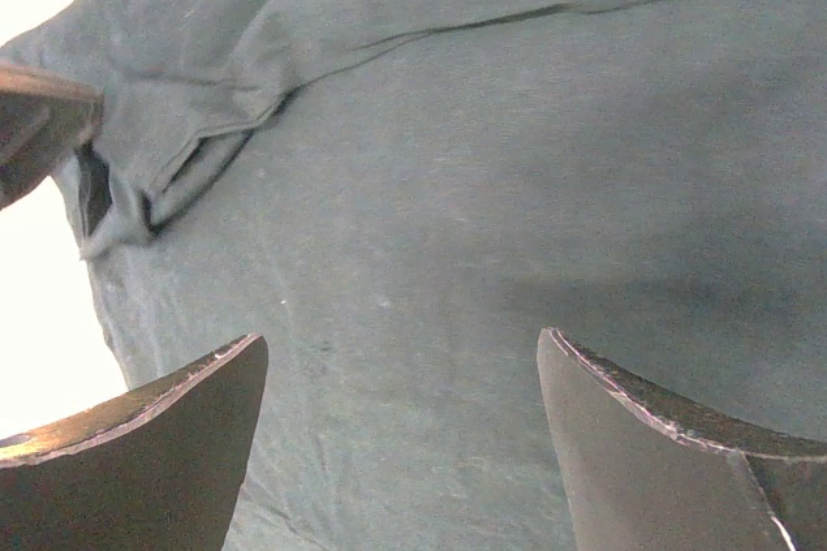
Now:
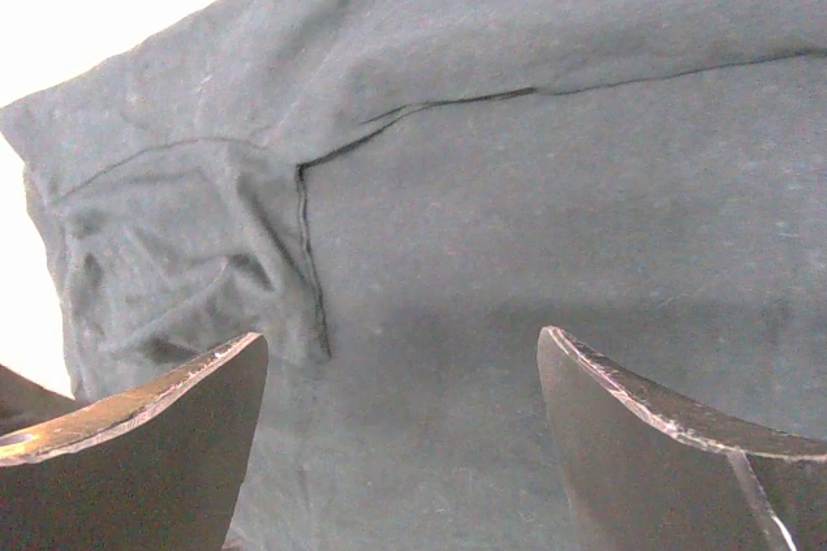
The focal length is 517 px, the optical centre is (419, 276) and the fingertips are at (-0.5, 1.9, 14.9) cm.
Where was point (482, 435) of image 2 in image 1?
[499, 423]
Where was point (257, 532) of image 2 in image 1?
[279, 490]
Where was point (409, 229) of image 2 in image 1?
[414, 189]
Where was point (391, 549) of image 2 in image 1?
[407, 525]
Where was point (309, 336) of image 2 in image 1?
[314, 304]
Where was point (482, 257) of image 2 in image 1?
[500, 225]
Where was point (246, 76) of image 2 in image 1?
[228, 6]
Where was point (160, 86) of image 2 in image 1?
[144, 23]
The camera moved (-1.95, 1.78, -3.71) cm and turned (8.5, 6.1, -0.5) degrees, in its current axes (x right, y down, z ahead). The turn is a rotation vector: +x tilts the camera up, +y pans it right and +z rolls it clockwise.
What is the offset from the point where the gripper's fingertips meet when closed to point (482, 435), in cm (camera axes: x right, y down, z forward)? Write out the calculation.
Match in image 1: (499, 423)
Lens distortion: small
Without the rotation = (499, 423) rotated by (-8.5, -6.1, 0.5) degrees = (444, 509)
Shift in y = 509 − 435 = 74 px
Pixels from centre = 509 − 276 = 233 px
Depth = (focal length × move down − pixels from centre × move ahead) / shift = (517 × 1.78 − 233 × (-3.71)) / 74 = (920.26 − (-864.43)) / 74 = 1784.69 / 74 = 24.1 cm
Right of the camera = (x − centre x) × depth / focal length = (482 − 419) × 24.1 / 517 = 2.9 cm
Down from the camera = (y − centre y) × depth / focal length = (435 − 276) × 24.1 / 517 = 7.4 cm
Offset = (right, down, depth) − fingertips = (2.9, 7.4, 24.1) − (-0.5, 1.9, 14.9) = (3.4, 5.5, 9.2) cm
Between the fingers? no
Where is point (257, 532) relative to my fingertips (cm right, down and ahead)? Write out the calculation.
Match in image 1: (279, 490)
Lens distortion: small
Without the rotation = (279, 490) rotated by (-8.5, -6.1, 0.5) degrees = (201, 595)
Shift in y = 595 − 532 = 63 px
Pixels from centre = 595 − 276 = 319 px
Depth = (focal length × move down − pixels from centre × move ahead) / shift = (517 × 1.78 − 319 × (-3.71)) / 63 = (920.26 − (-1183.49)) / 63 = 2103.75 / 63 = 33.4 cm
Right of the camera ≈ -10.6 cm
Down from the camera ≈ 16.8 cm
Offset = (right, down, depth) − fingertips = (-10.6, 16.8, 33.4) − (-0.5, 1.9, 14.9) = (-10.1, 14.9, 18.5) cm
Between the fingers? no
